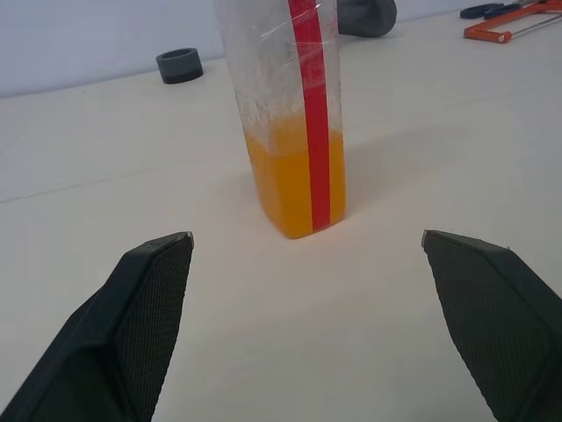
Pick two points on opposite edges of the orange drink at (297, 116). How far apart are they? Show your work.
True span ≈ 5.5 cm
Edges: (242, 120), (341, 114)
Span in pixels = sqrt((341 - 242)^2 + (120 - 114)^2) = 99 px
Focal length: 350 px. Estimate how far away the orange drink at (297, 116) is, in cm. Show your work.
Distance = focal length * true span / span in pixels = 350 * 5.5 / 99 = 19.4 cm
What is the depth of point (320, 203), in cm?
20.2
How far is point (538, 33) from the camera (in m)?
0.46
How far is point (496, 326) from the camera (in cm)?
7.0
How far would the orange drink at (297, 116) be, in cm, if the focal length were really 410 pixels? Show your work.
Distance = focal length * true span / span in pixels = 410 * 5.5 / 99 = 22.8 cm
